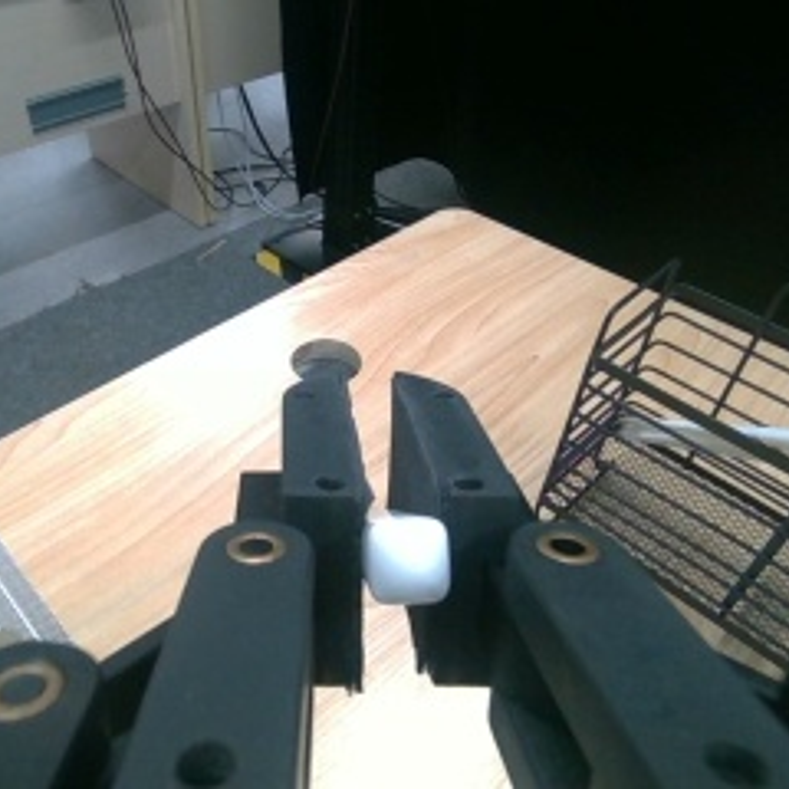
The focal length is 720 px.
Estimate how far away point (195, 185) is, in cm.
176.1
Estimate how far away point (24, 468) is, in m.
0.434
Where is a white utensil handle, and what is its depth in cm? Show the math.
Location: (406, 557)
Edges: (406, 514), (406, 606)
Apparent size = 606 - 514 = 92 px
Physical size: about 1.0 cm
Distance = focal length * physical size / apparent size = 720 * 1.0 / 92 = 7.8 cm
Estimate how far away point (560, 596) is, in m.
0.064
